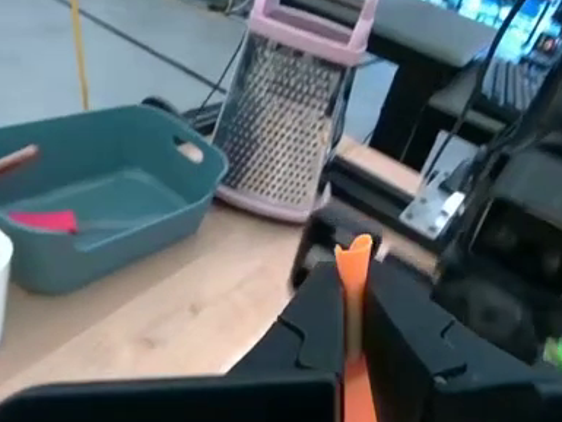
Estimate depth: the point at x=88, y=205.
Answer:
Depth: 473 mm.
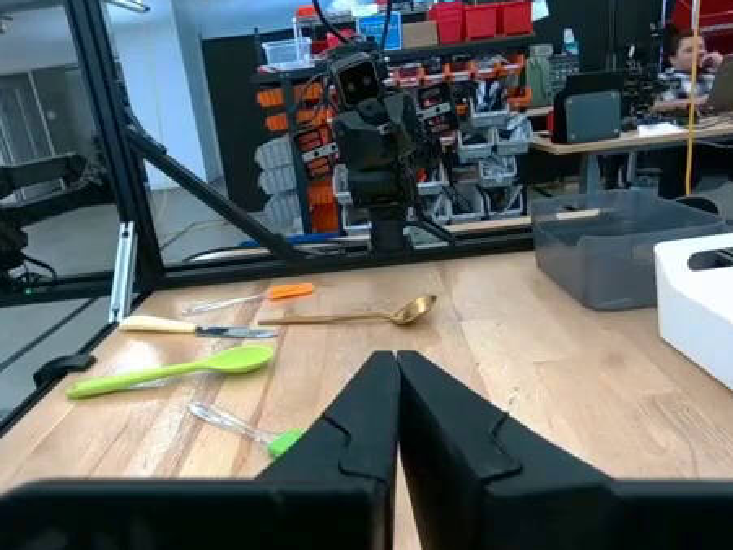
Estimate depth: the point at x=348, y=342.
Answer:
Depth: 543 mm.
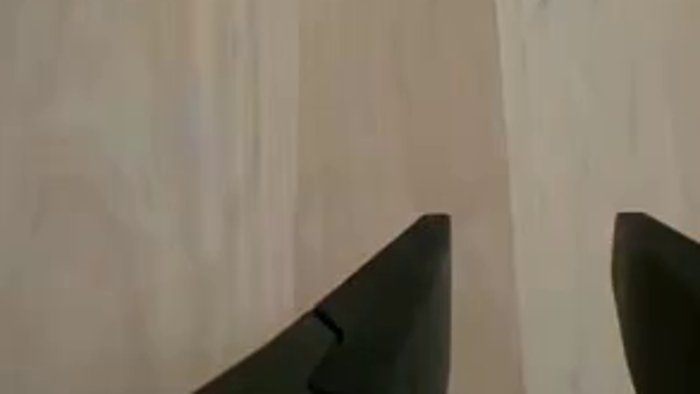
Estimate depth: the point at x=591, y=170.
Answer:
Depth: 175 mm.
